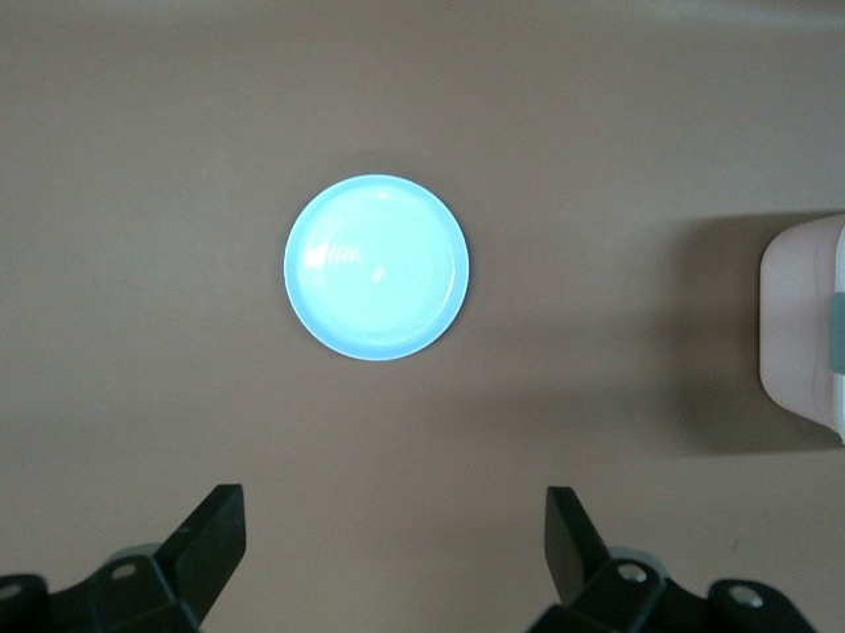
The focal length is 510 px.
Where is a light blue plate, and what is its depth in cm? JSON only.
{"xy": [375, 268], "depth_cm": 52.7}
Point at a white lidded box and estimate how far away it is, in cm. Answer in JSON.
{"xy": [806, 331], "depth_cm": 45.7}
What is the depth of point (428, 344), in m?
0.525
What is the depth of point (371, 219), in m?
0.523
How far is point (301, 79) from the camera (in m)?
0.518
